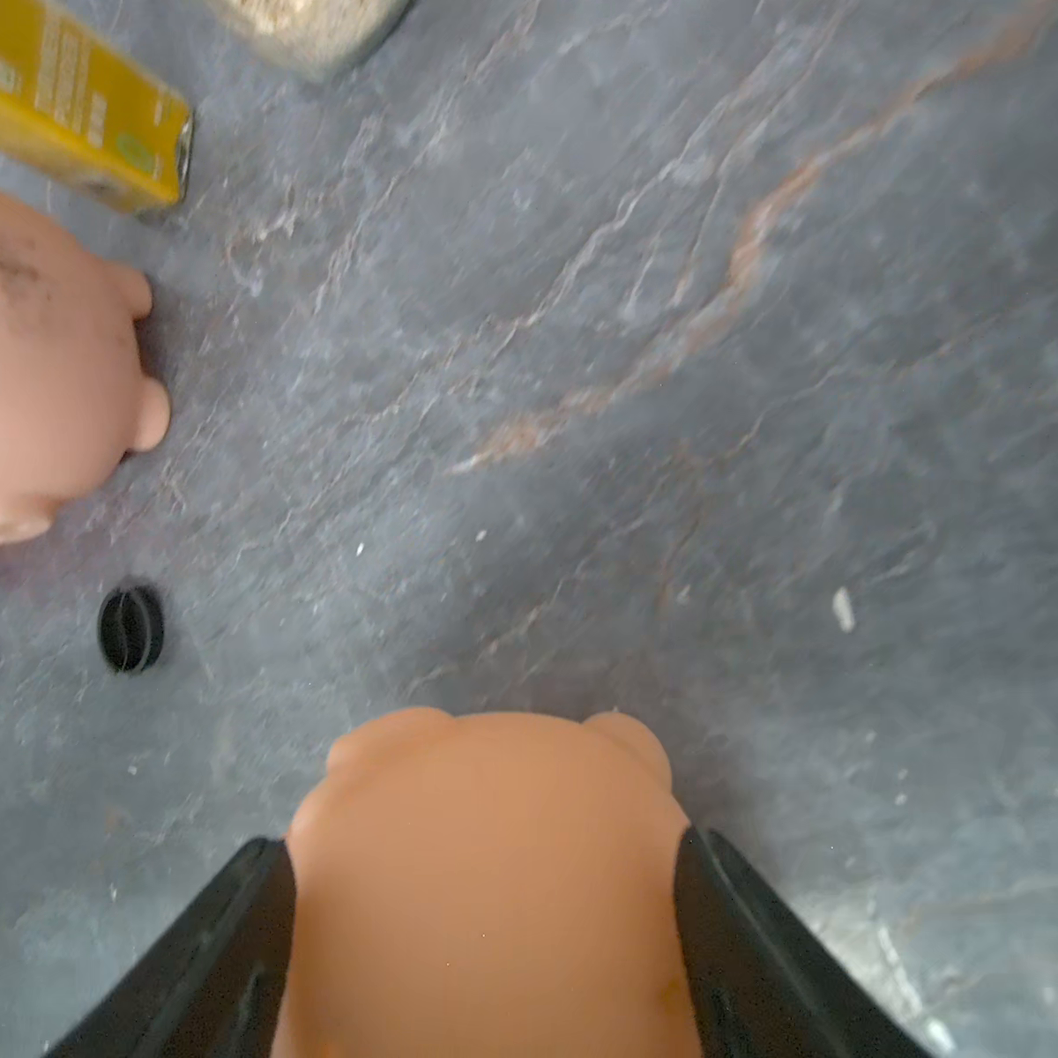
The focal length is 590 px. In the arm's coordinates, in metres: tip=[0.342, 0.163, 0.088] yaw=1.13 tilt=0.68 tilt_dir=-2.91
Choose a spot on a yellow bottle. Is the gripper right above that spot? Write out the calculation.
Yellow bottle: pixel (2, 68)
Going straight down, the gripper lands at: (485, 864)
Gap right in the picture ≈ -0.174 m
Gap up in the picture ≈ 0.188 m
Picture right, in the arm's axes = (cos(yaw), sin(yaw)) = (cos(1.13), sin(1.13)) = (0.427, 0.904)
Picture up, in the arm's axes = (-sin(yaw), cos(yaw)) = (-0.904, 0.427)
Move = gap right * picture right + gap up * picture up = -0.174 * (0.427, 0.904) + 0.188 * (-0.904, 0.427) = (-0.244, -0.077) m
Goal = tip + move = (0.342, 0.163) + (-0.244, -0.077) = (0.098, 0.086) m
Length of the move = sqrt((-0.244)^2 + (-0.077)^2) = 0.256 m
Lined up (within 0.02 m)? 0.256 >= 0.02, so no
